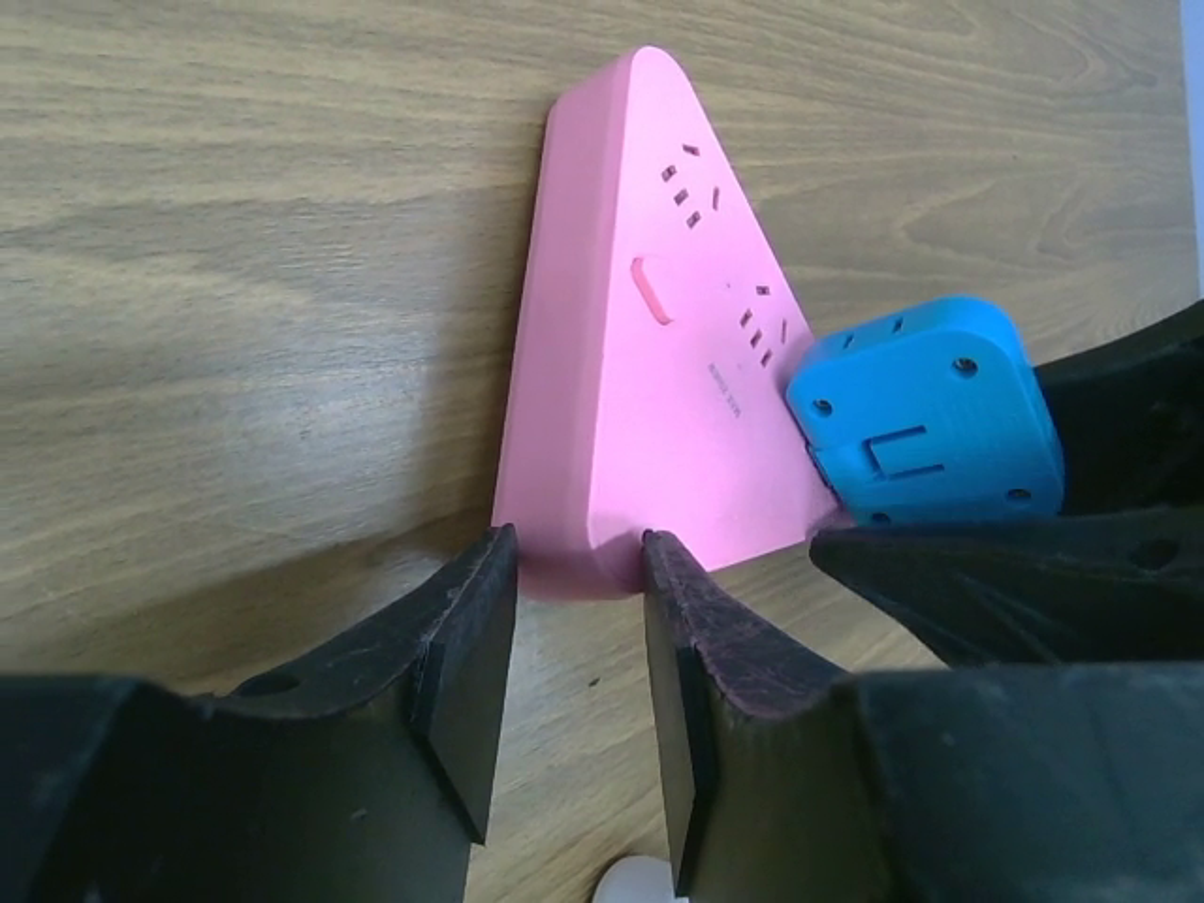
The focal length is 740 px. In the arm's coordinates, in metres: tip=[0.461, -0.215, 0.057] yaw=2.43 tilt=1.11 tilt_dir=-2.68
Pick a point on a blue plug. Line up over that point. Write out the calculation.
Blue plug: at (917, 405)
Spot straight below the gripper: (578, 542)
Gap right in the image ~ 0.082 m
Gap up in the image ~ 0.031 m
Image right, in the arm's axes = (cos(yaw), sin(yaw)) = (cos(2.43), sin(2.43)) = (-0.757, 0.653)
Image up, in the arm's axes = (-sin(yaw), cos(yaw)) = (-0.653, -0.757)
Move = gap right * image right + gap up * image up = 0.082 * (-0.757, 0.653) + 0.031 * (-0.653, -0.757) = (-0.082, 0.030) m
New position = tip + move = (0.461, -0.215) + (-0.082, 0.030) = (0.379, -0.185) m
Distance to move = sqrt((-0.082)**2 + 0.030**2) = 0.087 m
Lined up before moving (within 0.02 m)? 0.087 >= 0.02, so no
